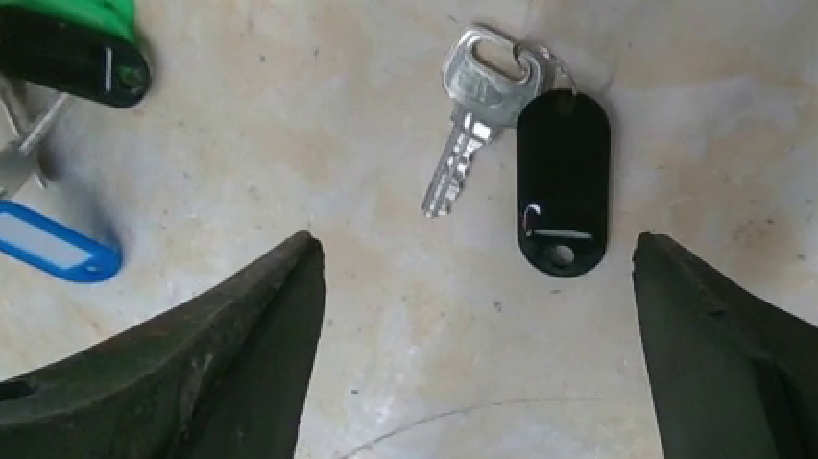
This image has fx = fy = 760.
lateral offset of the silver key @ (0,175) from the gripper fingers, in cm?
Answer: 14.2 centimetres left
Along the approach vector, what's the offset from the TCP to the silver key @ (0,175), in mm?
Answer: 52 millimetres
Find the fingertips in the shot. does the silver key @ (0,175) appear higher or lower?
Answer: higher
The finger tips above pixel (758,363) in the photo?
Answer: yes
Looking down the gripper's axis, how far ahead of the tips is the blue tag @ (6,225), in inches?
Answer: 1.6 inches
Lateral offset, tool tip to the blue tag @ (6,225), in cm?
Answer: 14.0 centimetres left
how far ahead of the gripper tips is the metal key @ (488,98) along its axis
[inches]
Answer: 1.8 inches
